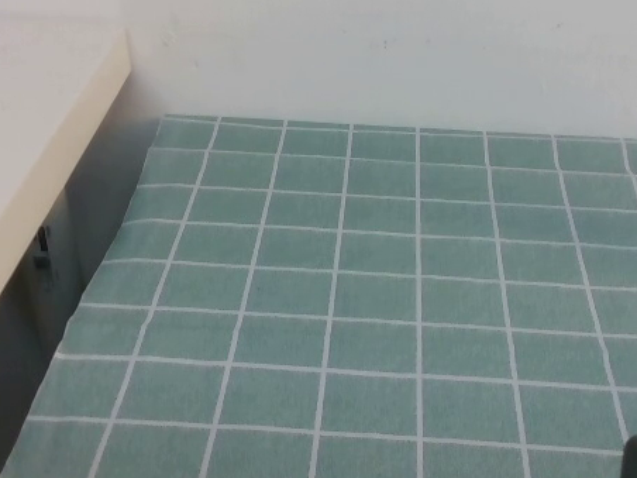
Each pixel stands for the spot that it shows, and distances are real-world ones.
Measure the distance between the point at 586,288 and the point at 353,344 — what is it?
143 millimetres

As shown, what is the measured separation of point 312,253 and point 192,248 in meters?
0.070

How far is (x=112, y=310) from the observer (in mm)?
463

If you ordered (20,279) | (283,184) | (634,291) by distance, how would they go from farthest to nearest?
(20,279), (283,184), (634,291)

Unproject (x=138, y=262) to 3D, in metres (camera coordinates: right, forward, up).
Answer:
(-0.102, 0.496, -0.014)

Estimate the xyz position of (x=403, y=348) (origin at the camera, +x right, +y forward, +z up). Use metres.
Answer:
(0.044, 0.440, -0.057)

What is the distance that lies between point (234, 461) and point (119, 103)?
0.345 meters

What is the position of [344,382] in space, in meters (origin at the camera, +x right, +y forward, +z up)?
(0.013, 0.419, -0.071)

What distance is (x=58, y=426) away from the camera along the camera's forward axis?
396mm

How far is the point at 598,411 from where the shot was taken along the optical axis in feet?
1.328

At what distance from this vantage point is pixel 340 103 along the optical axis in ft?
2.051

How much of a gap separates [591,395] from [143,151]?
0.391 metres

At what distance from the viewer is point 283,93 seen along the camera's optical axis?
0.625 m

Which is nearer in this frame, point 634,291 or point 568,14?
point 634,291

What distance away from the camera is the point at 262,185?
56.4cm

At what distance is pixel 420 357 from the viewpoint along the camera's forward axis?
0.434m

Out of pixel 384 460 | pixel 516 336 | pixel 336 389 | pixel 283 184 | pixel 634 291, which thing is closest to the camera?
pixel 384 460

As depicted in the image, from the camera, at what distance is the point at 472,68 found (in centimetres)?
60.1

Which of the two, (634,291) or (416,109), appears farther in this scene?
(416,109)

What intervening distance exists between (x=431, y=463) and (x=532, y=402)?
0.210 ft

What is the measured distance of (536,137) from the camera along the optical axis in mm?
616

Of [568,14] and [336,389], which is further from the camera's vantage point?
[568,14]

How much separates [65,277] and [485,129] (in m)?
0.322
